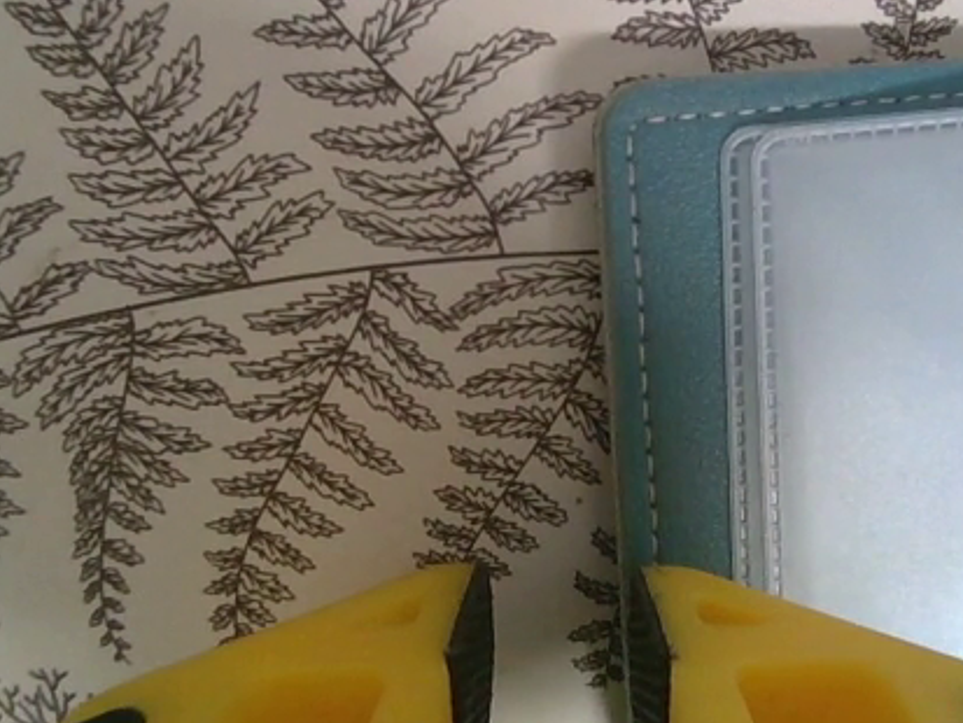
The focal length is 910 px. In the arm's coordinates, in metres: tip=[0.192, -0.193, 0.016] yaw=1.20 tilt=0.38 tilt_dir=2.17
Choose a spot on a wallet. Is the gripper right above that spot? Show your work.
Wallet: at (943, 318)
Going straight down, the gripper lands at: (550, 583)
Error right in the image ≈ 0.042 m
Error up in the image ≈ 0.028 m
Image right, in the arm's axes = (cos(yaw), sin(yaw)) = (cos(1.20), sin(1.20)) = (0.362, 0.932)
Image up, in the arm's axes = (-sin(yaw), cos(yaw)) = (-0.932, 0.362)
Move = error right × image right + error up × image up = 0.042 × (0.362, 0.932) + 0.028 × (-0.932, 0.362) = (-0.011, 0.049) m
Target = tip + move = (0.192, -0.193) + (-0.011, 0.049) = (0.181, -0.144) m
Length of the move = √((-0.011)² + 0.049²) = 0.050 m
Lined up (within 0.02 m)? 0.050 ≥ 0.02, so no
